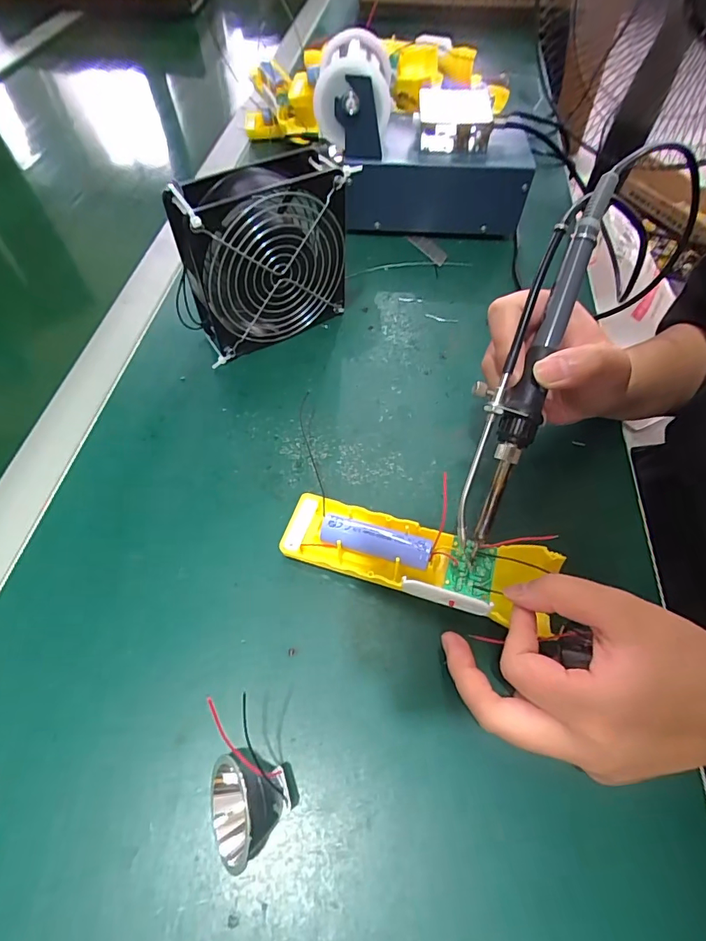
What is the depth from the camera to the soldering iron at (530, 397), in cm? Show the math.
Edges: (587, 197), (471, 557)
Physical size parallel to the image plane ≈ 19.9 cm
Size in pixels = √((587 − 471)² + (557 − 197)²) = 378 px
Focal length ≈ 450 px
Distance = focal length × physical size ÷ size in pixels = 450 × 19.9 ÷ 378 = 23.7 cm
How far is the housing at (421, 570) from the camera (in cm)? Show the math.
Edges: (303, 493), (553, 572)
Physical size parallel to the image plane ≈ 15.7 cm
Size in pixels = √((553 − 303)² + (572 − 493)²) = 262 px
Distance = focal length × physical size ÷ size in pixels = 450 × 15.7 ÷ 262 = 27.0 cm
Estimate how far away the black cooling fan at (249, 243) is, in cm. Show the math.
Edges: (167, 221), (360, 167)
Physical size parallel to the image plane ≈ 15.6 cm
Size in pixels = √((360 − 167)² + (221 − 167)²) = 200 px
Distance = focal length × physical size ÷ size in pixels = 450 × 15.6 ÷ 200 = 35.1 cm
